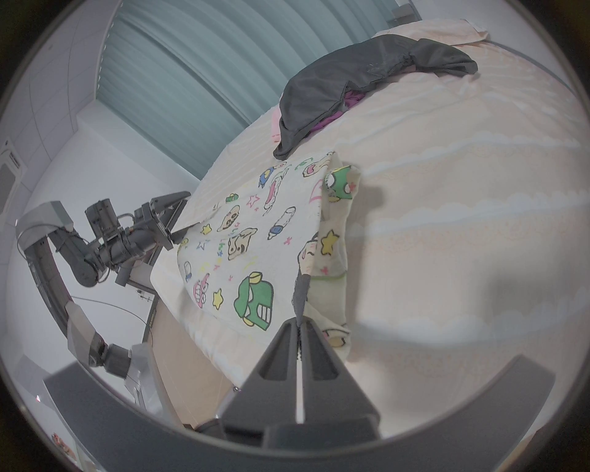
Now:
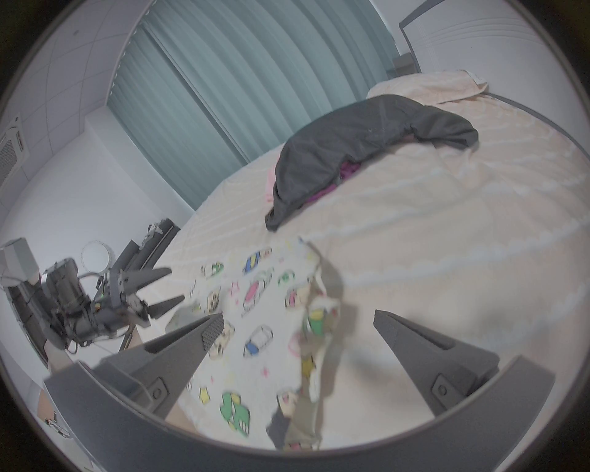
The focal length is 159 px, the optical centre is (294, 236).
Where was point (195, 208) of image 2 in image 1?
[202, 177]
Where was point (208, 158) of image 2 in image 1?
[208, 126]
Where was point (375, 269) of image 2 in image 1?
[387, 159]
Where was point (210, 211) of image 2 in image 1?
[217, 172]
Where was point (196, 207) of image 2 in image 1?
[203, 176]
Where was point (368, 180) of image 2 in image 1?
[373, 102]
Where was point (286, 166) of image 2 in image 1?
[291, 101]
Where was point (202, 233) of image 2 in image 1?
[211, 190]
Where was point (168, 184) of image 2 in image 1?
[171, 160]
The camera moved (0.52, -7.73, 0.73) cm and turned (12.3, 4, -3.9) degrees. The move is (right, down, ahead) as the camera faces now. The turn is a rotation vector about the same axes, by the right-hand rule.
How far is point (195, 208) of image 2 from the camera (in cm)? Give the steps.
Same point in image 1: (202, 177)
Lens distortion: too large to triangulate
Depth by eye ≈ 241.2 cm
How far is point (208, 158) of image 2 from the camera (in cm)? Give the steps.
Same point in image 1: (208, 126)
Lens distortion: too large to triangulate
Depth by eye ≈ 165.8 cm
